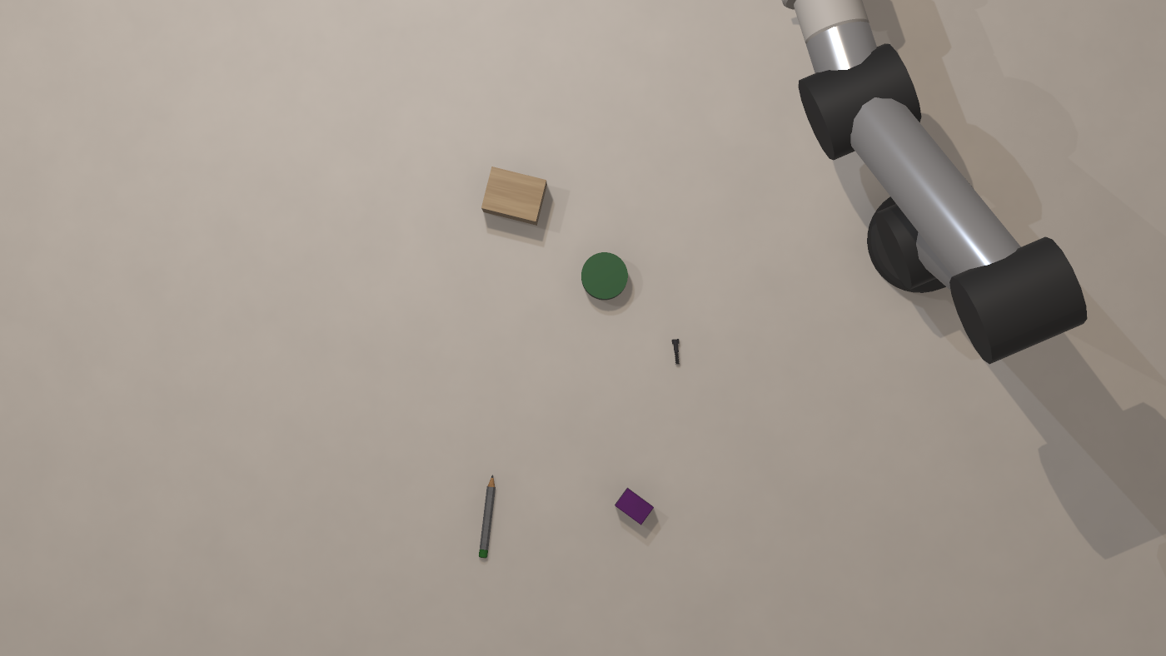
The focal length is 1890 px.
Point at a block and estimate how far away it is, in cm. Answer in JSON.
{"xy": [634, 506], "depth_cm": 195.3}
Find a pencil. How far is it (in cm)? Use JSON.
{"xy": [487, 519], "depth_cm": 197.2}
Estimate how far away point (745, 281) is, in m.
1.989
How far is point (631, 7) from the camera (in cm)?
200.1
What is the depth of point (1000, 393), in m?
1.985
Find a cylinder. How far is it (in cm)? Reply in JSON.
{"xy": [604, 275], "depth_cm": 196.3}
